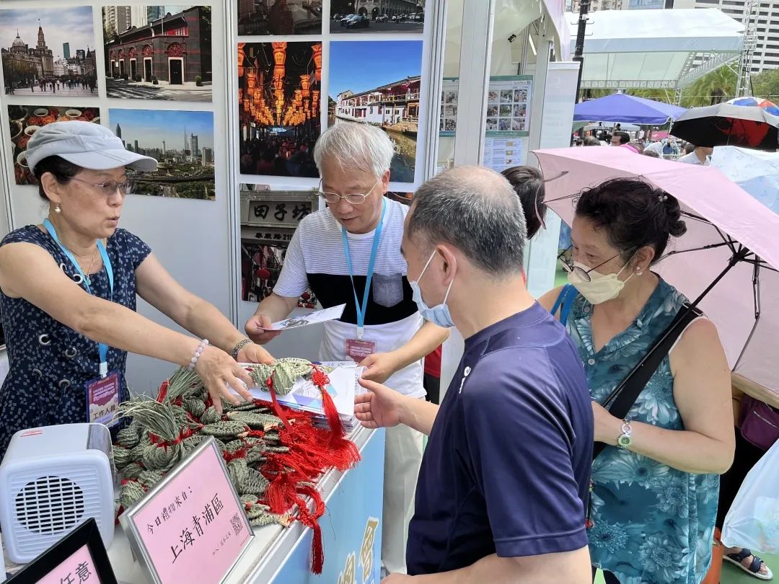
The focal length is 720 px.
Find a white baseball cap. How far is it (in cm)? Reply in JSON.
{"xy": [84, 146], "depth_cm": 150.3}
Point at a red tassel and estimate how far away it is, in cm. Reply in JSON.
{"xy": [313, 525], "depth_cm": 128.3}
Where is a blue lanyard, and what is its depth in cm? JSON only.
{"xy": [89, 289], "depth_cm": 153.9}
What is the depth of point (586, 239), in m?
1.469
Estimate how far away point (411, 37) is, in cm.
191.2
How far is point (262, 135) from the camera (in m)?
2.075
